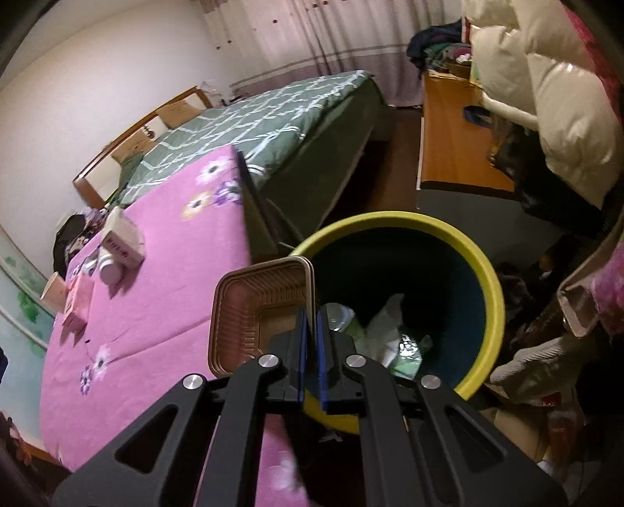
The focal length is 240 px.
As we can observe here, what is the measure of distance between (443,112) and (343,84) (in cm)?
87.7

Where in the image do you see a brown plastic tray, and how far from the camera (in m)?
(257, 308), 0.150 m

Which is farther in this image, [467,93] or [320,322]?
[467,93]

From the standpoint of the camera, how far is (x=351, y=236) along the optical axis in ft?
0.939

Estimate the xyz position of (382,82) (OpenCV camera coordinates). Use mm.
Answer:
(803, -1910, 2059)

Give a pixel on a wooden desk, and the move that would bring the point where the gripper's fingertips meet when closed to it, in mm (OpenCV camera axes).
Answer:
(449, 137), offset (418, -391, 438)

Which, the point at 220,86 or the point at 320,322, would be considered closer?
the point at 320,322

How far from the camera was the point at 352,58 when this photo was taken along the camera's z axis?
6.458 ft

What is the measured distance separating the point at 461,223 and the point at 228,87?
3.580 m

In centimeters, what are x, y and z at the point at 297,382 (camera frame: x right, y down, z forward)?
(-0.4, 4.2, 7.0)

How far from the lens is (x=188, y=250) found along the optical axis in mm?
265

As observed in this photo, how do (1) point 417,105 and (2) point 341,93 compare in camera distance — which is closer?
(2) point 341,93

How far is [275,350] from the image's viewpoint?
0.284 ft

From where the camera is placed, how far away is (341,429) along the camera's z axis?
0.143 metres

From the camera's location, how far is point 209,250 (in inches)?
9.91

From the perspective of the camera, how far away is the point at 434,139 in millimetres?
578

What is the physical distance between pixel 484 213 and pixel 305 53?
2.873m

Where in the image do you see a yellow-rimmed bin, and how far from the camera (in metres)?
(449, 250), 0.231 metres

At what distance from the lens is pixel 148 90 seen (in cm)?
176.4

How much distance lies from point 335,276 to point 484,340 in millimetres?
198
